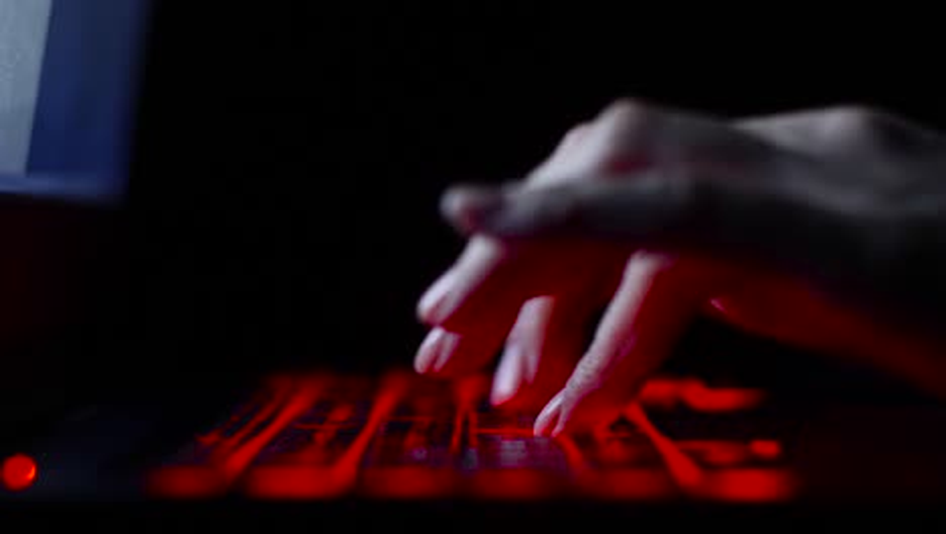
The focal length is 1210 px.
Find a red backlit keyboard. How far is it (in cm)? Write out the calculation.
Location: (476, 443)
Edges: (160, 468), (785, 450)
Apparent size = √((785 - 160)² + (468 - 450)²) = 625 px
Real size ≈ 19.0 cm
Depth = focal length × real size / apparent size = 1210 × 19.0 / 625 = 36.8 cm
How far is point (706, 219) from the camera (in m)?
0.31
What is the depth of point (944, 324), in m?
0.31
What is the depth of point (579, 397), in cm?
38.2
